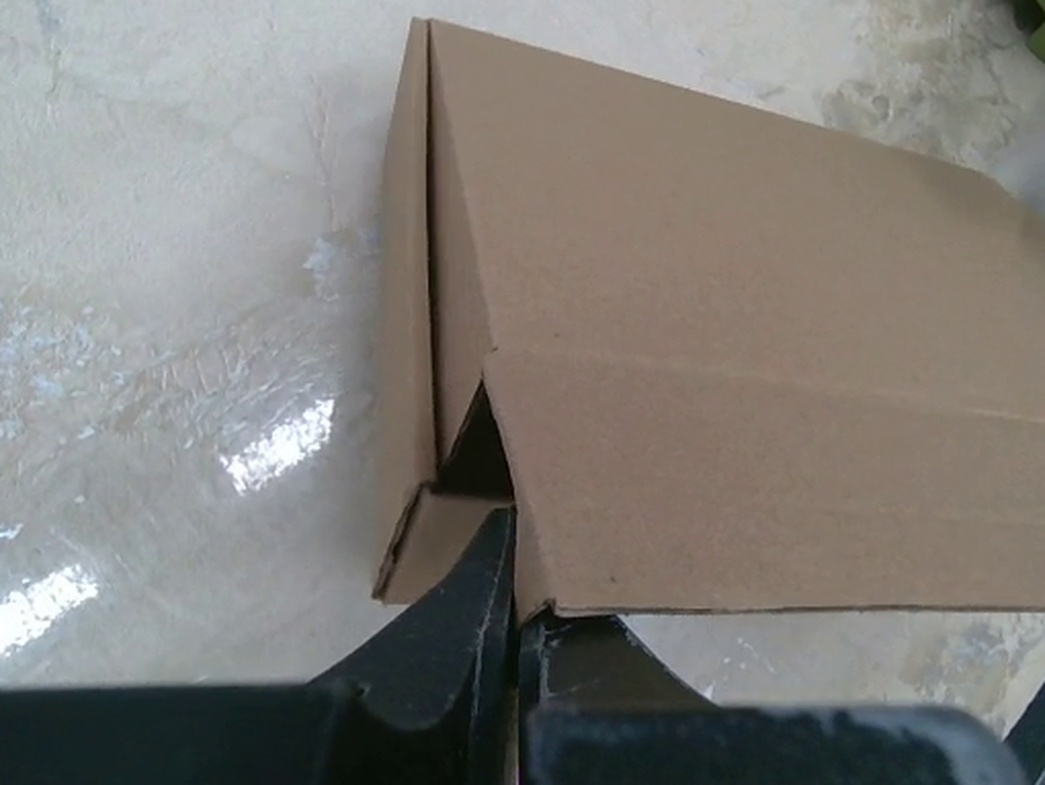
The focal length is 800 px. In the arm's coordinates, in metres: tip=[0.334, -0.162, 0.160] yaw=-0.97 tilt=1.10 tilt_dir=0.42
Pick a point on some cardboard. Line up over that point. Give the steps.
Cardboard: pixel (771, 361)
Going straight down, the gripper lands at: (528, 530)
Offset right in the picture ≈ 0.048 m
Offset up in the picture ≈ 0.034 m
Picture right, in the arm's axes = (cos(yaw), sin(yaw)) = (cos(-0.97), sin(-0.97)) = (0.565, -0.825)
Picture up, in the arm's axes = (-sin(yaw), cos(yaw)) = (0.825, 0.565)
Move = offset right × picture right + offset up × picture up = 0.048 × (0.565, -0.825) + 0.034 × (0.825, 0.565) = (0.055, -0.020) m
Goal = tip + move = (0.334, -0.162) + (0.055, -0.020) = (0.389, -0.182) m
Distance to move = √(0.055² + (-0.020)²) = 0.059 m
Already lined up (within 0.02 m)? 0.059 ≥ 0.02, so no
